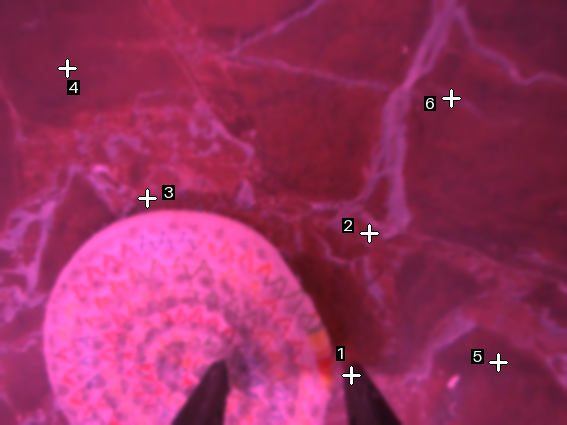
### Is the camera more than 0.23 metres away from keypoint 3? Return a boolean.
false

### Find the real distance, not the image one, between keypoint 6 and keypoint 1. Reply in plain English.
In the real scene, keypoint 6 and keypoint 1 are separated by 0.083 metres, point to point.

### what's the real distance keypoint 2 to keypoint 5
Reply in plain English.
From keypoint 2 to keypoint 5 it is 0.062 metres.

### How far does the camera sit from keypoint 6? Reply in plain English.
In camera coordinates, keypoint 6 has a depth of 0.082 metres.

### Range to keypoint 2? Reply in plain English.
The distance from the camera to keypoint 2 is 0.090 metres.

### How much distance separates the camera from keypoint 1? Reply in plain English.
The picture puts keypoint 1 at a depth of 0.085 metres.

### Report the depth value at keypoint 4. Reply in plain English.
Along the camera's viewing axis, keypoint 4 is 0.089 metres out.

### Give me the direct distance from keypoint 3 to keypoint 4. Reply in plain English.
The straight-line distance between keypoint 3 and keypoint 4 is 0.045 metres.

